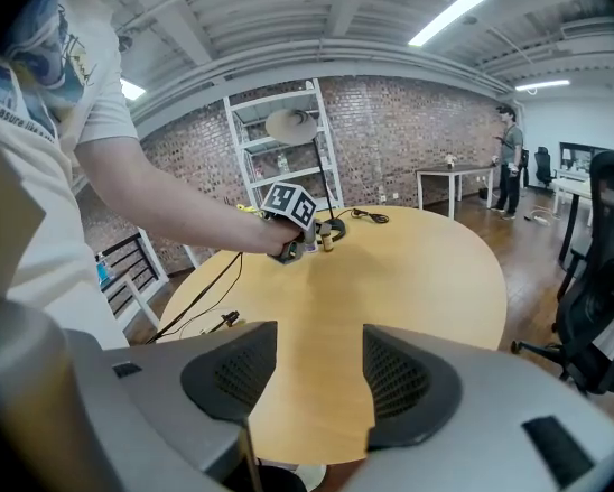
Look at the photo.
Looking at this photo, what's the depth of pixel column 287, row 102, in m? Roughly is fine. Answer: 1.6 m
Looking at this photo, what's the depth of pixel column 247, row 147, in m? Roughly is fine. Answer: 1.6 m
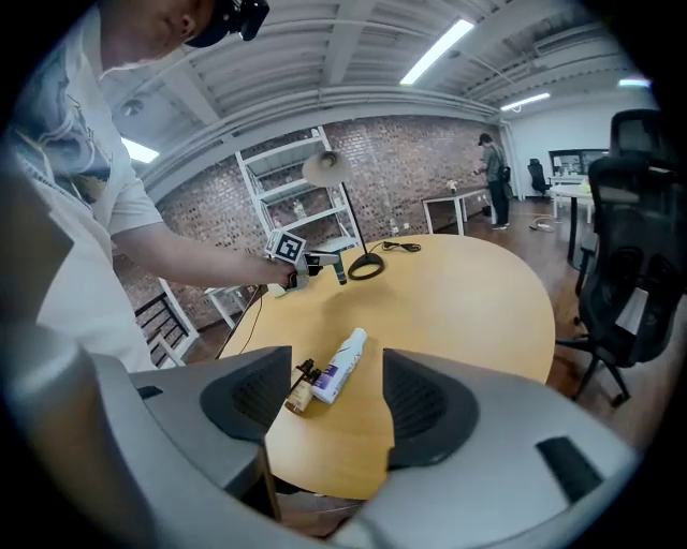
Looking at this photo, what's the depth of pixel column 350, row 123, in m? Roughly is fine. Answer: 2.1 m
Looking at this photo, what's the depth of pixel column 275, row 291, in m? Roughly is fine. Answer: 0.7 m
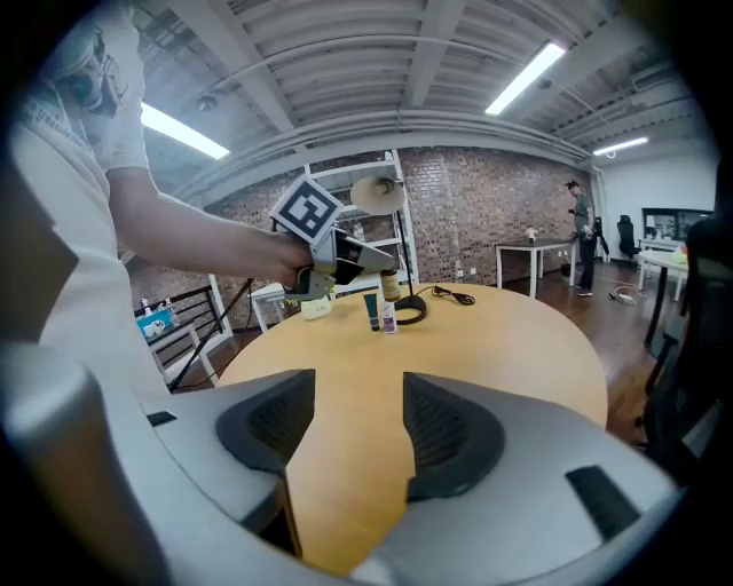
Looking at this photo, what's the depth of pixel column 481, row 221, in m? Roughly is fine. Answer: 2.3 m
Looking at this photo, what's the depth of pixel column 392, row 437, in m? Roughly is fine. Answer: 0.2 m
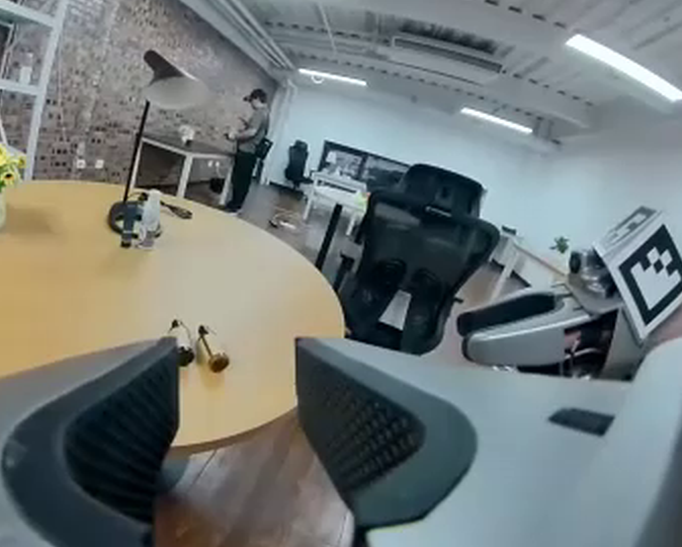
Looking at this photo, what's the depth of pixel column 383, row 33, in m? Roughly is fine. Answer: 3.6 m
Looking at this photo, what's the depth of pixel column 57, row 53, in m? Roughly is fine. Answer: 1.2 m
